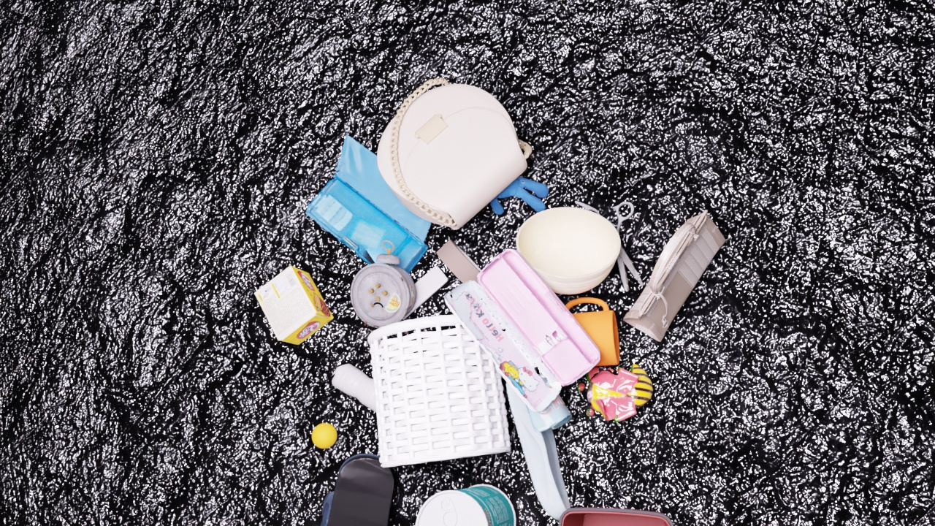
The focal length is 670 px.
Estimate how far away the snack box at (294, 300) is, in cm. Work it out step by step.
Edge pixels: (276, 275), (310, 336)
Real span ≈ 11.9 cm
Span in pixels = √((310 − 276)² + (336 − 275)²) = 70 px
Distance from the camera = focal length × real span / span in pixels = 670 × 11.9 / 70 = 113.9 cm
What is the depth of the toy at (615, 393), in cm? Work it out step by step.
Edge pixels: (587, 391), (653, 391)
Real span ≈ 9.4 cm
Span in pixels = 653 − 587 = 66 px
Distance from the camera = focal length × real span / span in pixels = 670 × 9.4 / 66 = 95.4 cm
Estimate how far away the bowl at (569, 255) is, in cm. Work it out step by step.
Edge pixels: (516, 247), (621, 247)
Real span ≈ 15.7 cm
Span in pixels = 621 − 516 = 105 px
Distance from the camera = focal length × real span / span in pixels = 670 × 15.7 / 105 = 100.2 cm
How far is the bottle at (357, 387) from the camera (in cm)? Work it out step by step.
Edge pixels: (333, 375), (378, 403)
Real span ≈ 8.5 cm
Span in pixels = √((378 − 333)² + (403 − 375)²) = 53 px
Distance from the camera = focal length × real span / span in pixels = 670 × 8.5 / 53 = 107.5 cm
